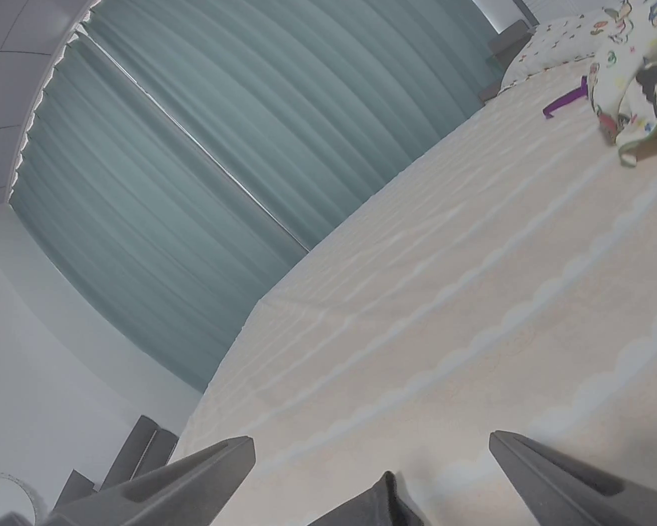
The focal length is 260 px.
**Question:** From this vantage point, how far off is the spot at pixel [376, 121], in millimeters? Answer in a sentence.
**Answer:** Measured from the camera, the spot at pixel [376, 121] is 1309 millimeters away.

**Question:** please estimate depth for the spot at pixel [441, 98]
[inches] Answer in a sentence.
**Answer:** The camera sees the spot at pixel [441, 98] at a depth of 48.6 inches.

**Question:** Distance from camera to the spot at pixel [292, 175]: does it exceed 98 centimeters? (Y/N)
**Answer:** Y

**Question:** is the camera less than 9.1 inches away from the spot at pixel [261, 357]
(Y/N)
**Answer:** N

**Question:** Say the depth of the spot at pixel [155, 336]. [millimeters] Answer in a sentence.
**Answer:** The distance between the lens and the spot at pixel [155, 336] is 1875 millimeters.

